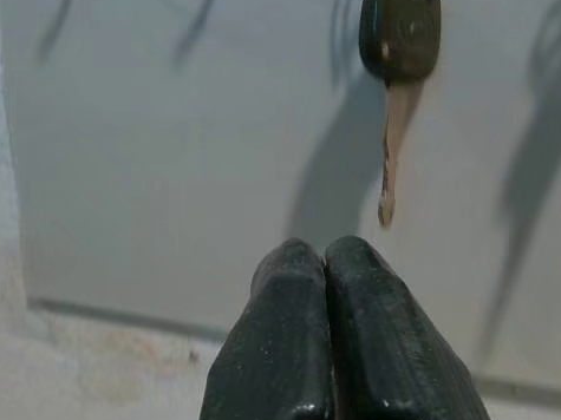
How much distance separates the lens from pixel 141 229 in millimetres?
213

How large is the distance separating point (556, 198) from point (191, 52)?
0.461 ft

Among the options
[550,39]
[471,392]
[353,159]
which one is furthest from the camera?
[353,159]

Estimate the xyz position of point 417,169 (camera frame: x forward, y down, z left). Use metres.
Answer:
(0.169, -0.014, -0.048)

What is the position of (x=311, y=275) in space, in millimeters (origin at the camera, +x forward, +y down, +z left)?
(81, 11, -5)

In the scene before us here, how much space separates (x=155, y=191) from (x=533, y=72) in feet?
0.48

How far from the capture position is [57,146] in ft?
0.72

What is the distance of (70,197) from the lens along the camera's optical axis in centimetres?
22.2

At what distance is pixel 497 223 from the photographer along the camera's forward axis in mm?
165

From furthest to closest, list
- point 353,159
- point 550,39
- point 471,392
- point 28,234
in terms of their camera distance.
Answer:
point 28,234
point 353,159
point 550,39
point 471,392

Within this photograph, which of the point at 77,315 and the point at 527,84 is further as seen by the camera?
the point at 77,315

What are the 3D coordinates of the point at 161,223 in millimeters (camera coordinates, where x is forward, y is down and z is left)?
(209, 6, 52)

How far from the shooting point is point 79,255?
22.8 cm

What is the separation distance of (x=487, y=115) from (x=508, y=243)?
0.147 ft

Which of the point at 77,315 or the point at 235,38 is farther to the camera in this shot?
the point at 77,315

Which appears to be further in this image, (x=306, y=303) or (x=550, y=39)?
(x=550, y=39)

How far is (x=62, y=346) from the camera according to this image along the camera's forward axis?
9.62 inches

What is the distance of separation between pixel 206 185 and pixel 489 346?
126 millimetres

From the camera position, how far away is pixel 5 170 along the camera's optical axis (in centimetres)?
23.2

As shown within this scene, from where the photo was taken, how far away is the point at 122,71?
199 mm

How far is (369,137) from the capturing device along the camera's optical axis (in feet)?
0.56

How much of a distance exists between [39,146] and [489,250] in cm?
19.7

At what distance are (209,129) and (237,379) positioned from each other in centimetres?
14.3
